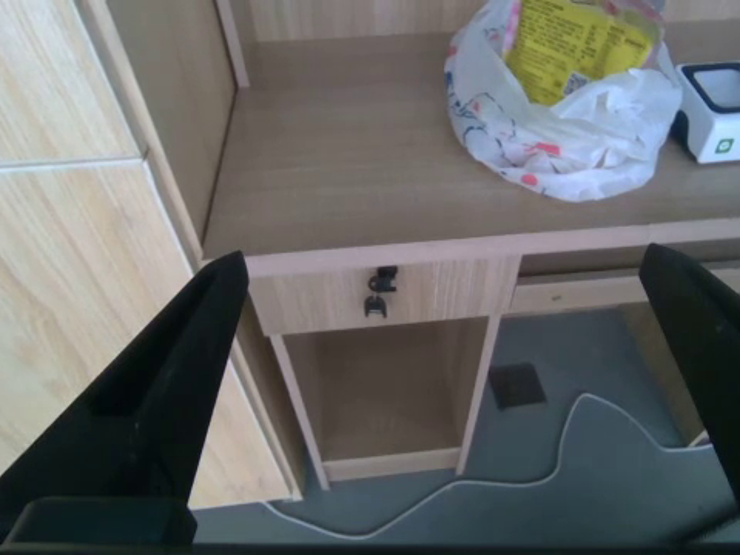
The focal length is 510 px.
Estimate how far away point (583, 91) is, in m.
0.437
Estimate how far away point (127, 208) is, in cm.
42.5
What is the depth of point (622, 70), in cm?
46.8
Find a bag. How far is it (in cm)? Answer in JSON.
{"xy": [574, 148], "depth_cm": 49.0}
